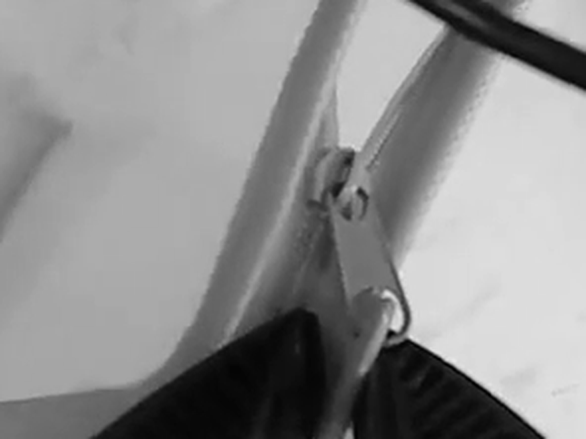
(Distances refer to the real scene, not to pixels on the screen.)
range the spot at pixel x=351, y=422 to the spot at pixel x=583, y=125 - 29.3 cm
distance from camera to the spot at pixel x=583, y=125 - 38.7 cm
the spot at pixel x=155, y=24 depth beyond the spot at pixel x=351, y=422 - 19.7 cm
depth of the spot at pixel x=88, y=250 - 30.9 cm
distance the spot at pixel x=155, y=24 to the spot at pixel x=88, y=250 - 8.5 cm
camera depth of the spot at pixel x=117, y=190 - 31.5 cm
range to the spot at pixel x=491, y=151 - 37.0 cm
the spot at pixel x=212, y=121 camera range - 32.9 cm
